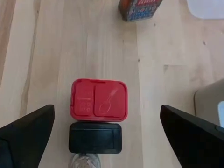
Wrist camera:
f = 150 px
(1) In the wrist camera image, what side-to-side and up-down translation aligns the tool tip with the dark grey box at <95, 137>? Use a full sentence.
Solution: In the plane normal to the approach direction, the tool must move to align with the dark grey box at <95, 137> by 0.8 cm left and 5.4 cm down.
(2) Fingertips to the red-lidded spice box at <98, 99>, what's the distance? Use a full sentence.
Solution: From the fingertips, the distance to the red-lidded spice box at <98, 99> comes to 6.3 cm.
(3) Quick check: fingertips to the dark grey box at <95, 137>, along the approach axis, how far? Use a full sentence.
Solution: In the pointing direction, the distance still to close between the jaws and the dark grey box at <95, 137> is 3.5 cm.
